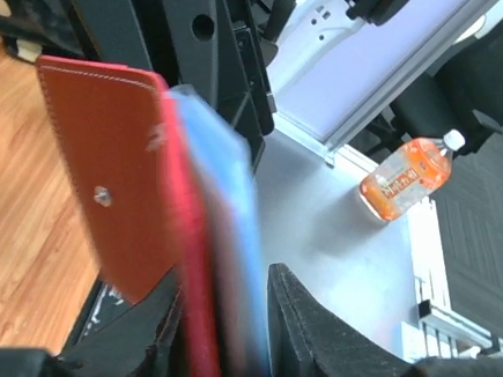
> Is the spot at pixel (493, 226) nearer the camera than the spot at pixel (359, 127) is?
nope
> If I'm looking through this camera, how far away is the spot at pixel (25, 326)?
about 19.2 inches
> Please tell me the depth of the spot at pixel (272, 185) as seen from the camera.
about 32.9 inches
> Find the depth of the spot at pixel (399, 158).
about 34.9 inches
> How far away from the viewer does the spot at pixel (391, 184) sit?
about 35.4 inches
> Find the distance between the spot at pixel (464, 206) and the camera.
about 123.8 inches
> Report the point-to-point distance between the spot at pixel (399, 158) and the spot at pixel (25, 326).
about 25.9 inches
